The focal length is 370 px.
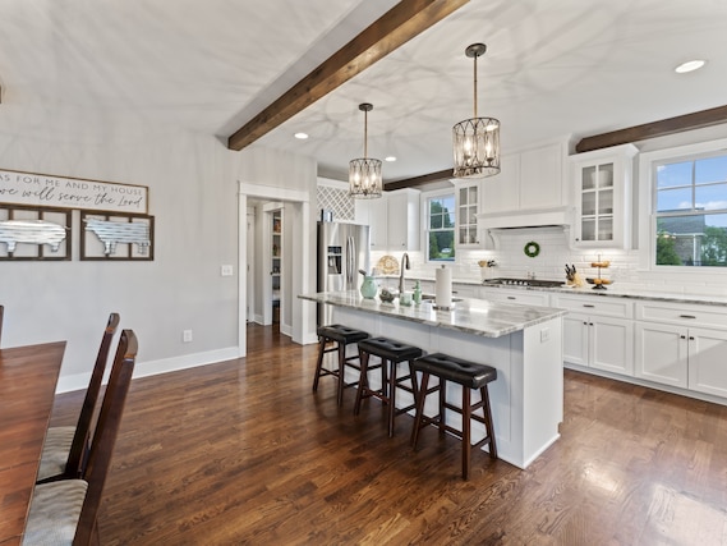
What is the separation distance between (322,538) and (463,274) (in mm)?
4542

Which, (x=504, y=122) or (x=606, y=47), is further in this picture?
(x=504, y=122)

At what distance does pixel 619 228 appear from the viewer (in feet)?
12.7

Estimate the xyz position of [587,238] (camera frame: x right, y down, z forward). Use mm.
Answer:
(2493, -385, 4125)

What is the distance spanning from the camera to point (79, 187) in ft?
11.3

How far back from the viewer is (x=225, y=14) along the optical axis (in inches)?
83.1

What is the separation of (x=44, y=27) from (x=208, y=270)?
2.46m

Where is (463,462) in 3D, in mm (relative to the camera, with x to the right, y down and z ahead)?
(568, 1075, 2114)

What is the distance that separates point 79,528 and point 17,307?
3149mm

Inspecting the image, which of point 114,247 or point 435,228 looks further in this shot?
point 435,228

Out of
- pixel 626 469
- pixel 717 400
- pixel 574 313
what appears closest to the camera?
pixel 626 469

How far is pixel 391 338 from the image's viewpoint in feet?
10.1

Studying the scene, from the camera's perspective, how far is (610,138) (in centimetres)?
398

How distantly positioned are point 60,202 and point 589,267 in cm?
544

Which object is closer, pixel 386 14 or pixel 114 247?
pixel 386 14

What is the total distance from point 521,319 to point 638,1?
183 cm

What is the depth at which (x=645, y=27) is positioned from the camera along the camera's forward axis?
219 cm

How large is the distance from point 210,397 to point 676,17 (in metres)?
4.21

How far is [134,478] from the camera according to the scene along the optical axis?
211 cm

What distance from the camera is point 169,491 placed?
2009mm

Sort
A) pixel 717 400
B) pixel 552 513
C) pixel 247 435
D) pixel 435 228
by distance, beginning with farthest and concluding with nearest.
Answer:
pixel 435 228
pixel 717 400
pixel 247 435
pixel 552 513

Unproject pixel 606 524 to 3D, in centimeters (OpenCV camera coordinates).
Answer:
(114, 118, 174)

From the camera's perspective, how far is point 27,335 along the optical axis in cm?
326
